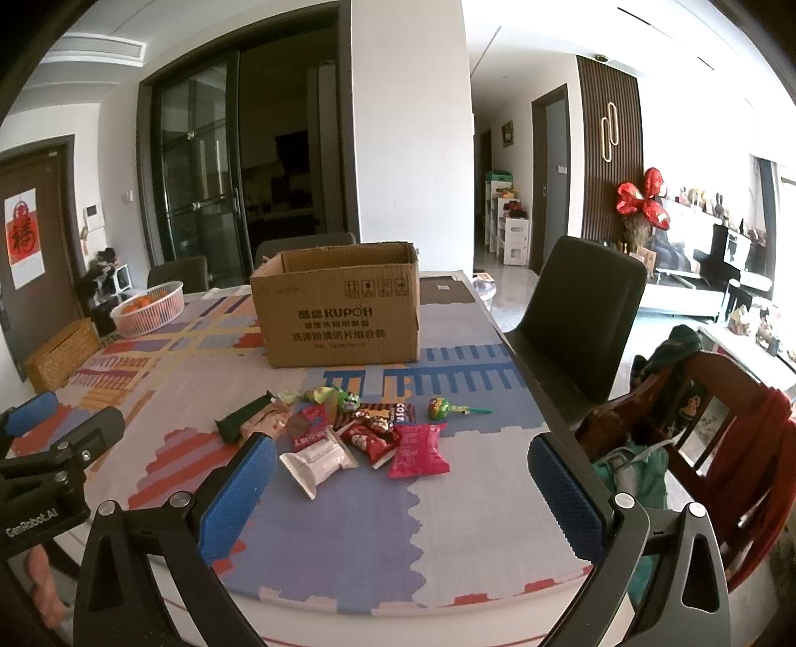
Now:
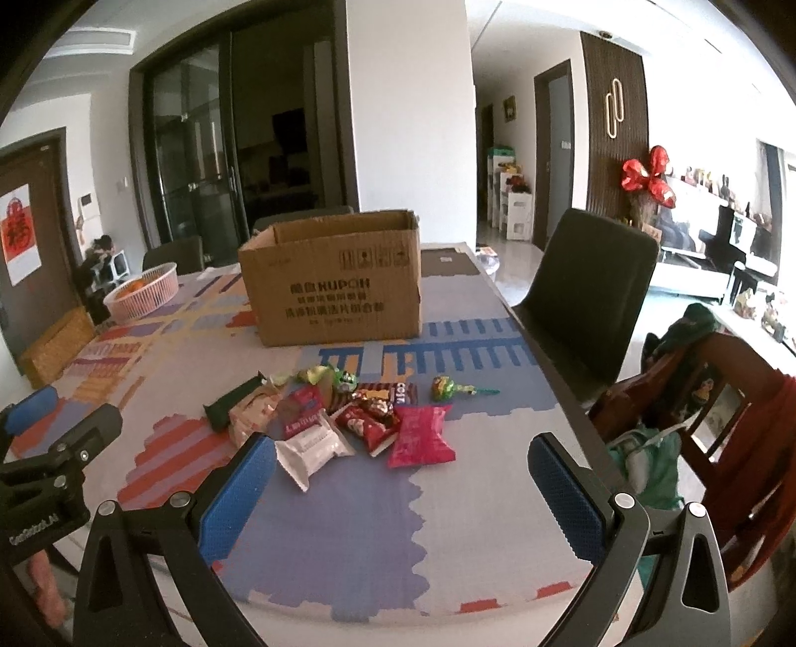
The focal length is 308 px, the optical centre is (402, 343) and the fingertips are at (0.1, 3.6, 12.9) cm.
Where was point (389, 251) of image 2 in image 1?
[390, 282]
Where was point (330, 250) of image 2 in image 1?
[336, 280]
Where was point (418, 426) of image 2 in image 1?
[416, 441]
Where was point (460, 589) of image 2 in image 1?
[456, 585]
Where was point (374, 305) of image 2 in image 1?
[376, 332]
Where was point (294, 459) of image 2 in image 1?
[303, 469]
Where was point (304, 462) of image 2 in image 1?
[312, 472]
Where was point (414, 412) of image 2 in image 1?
[412, 429]
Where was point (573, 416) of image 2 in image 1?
[560, 434]
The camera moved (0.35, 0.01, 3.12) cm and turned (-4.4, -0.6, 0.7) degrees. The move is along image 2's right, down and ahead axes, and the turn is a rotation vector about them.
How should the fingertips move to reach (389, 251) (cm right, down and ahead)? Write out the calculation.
Same point in image 1: (390, 282)
Lens distortion: small
Without the rotation = (390, 282) rotated by (4.4, 0.6, -0.7) degrees = (392, 257)
Parallax in y = 257 - 251 = 6 px, too small to triangulate
Estimated depth: about 33.9 cm
Right of the camera: about -1.5 cm
Down from the camera: about -10.5 cm
Offset = (right, down, depth) - fingertips = (-1.5, -10.5, 33.9) - (0.1, 3.6, 12.9) = (-1.6, -14.1, 21.0) cm
Between the fingers? no
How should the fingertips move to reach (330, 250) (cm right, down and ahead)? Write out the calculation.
Same point in image 1: (336, 280)
Lens distortion: small
Without the rotation = (336, 280) rotated by (4.4, 0.6, -0.7) degrees = (337, 256)
Parallax in x = 337 - 330 = 7 px, too small to triangulate
Estimated depth: about 33.6 cm
Right of the camera: about -8.3 cm
Down from the camera: about -10.7 cm
Offset = (right, down, depth) - fingertips = (-8.3, -10.7, 33.6) - (0.1, 3.6, 12.9) = (-8.4, -14.3, 20.7) cm
Between the fingers? no
